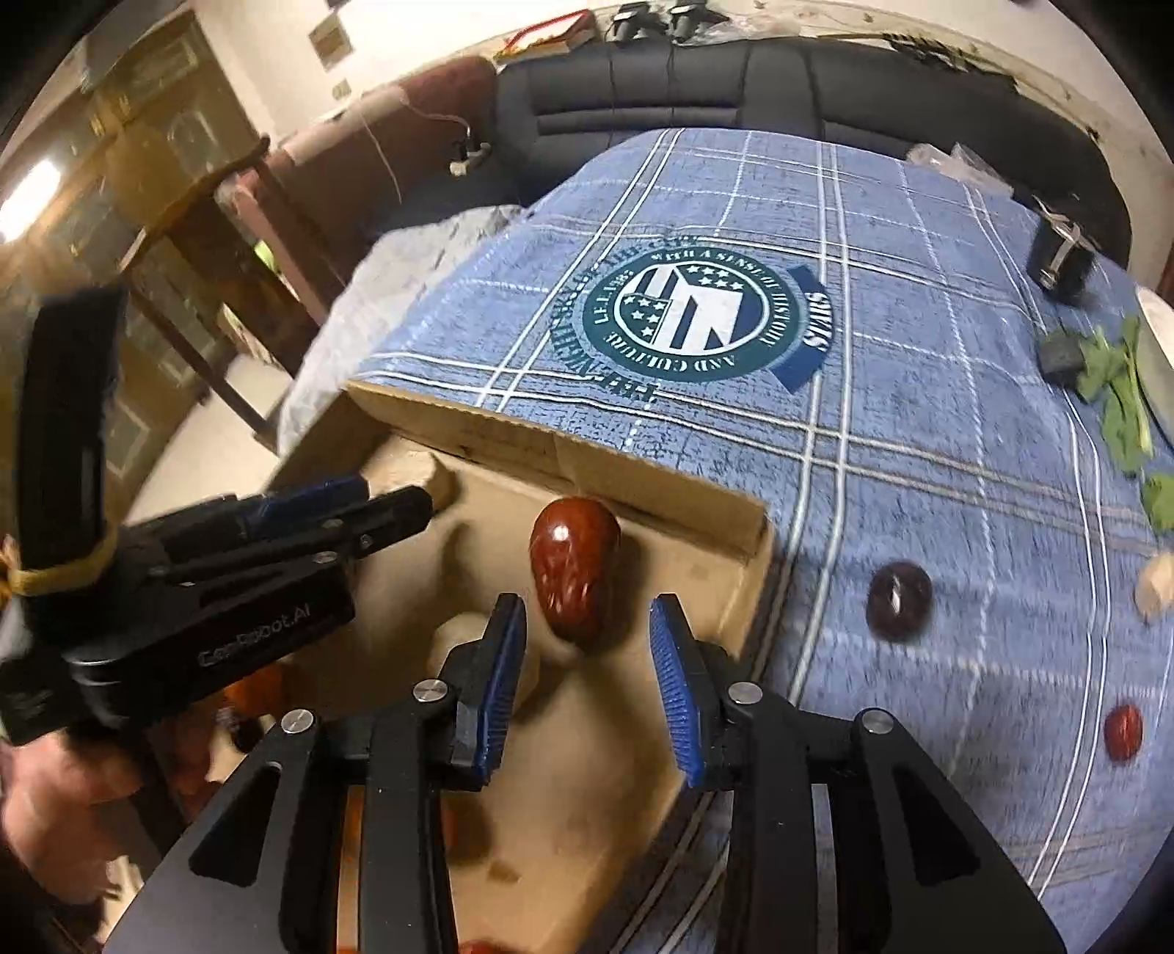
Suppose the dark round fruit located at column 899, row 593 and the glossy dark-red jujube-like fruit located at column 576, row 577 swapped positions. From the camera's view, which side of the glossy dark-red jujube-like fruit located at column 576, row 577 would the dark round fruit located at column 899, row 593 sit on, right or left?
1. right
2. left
2

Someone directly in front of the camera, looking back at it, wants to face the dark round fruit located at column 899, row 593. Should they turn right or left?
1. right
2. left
2

